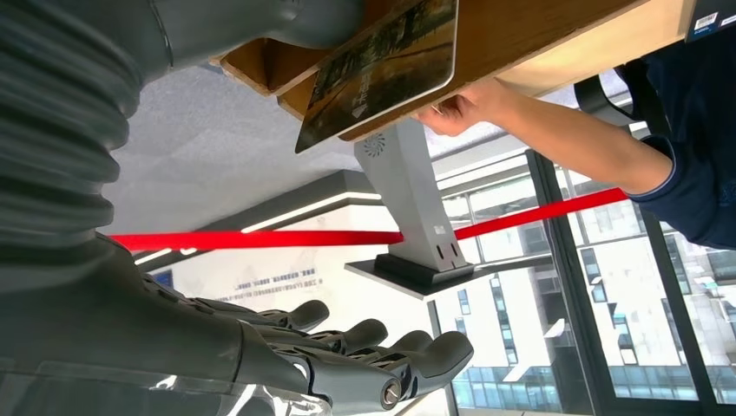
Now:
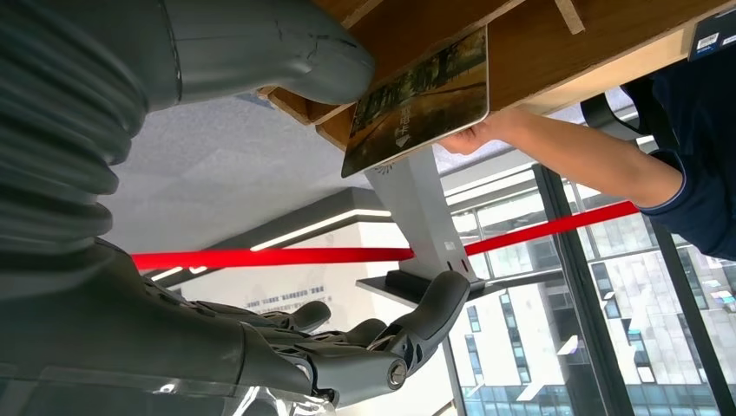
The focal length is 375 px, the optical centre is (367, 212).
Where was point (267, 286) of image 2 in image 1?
[258, 268]
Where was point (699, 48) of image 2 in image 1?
[697, 29]
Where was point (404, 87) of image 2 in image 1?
[367, 51]
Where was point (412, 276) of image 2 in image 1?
[401, 259]
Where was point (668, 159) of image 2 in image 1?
[659, 145]
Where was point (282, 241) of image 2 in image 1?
[274, 223]
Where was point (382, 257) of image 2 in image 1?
[372, 241]
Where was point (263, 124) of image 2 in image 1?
[253, 103]
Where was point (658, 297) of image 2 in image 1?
[643, 282]
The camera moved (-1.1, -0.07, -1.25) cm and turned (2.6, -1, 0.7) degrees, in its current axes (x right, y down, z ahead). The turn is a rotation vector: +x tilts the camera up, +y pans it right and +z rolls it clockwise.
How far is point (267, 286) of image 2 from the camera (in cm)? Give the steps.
In image 1: (258, 268)
Lens distortion: small
Without the rotation = (258, 268) rotated by (-2.6, 1, -0.7) degrees = (265, 287)
Parallax in x = 265 - 267 = -2 px, too small to triangulate
Depth by eye ≈ 376.3 cm
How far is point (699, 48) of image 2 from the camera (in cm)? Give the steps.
In image 1: (697, 29)
Lens distortion: small
Without the rotation = (697, 29) rotated by (-2.6, 1, -0.7) degrees = (699, 43)
Parallax in y = 43 - 48 = -5 px, too small to triangulate
Depth by eye ≈ 40.2 cm
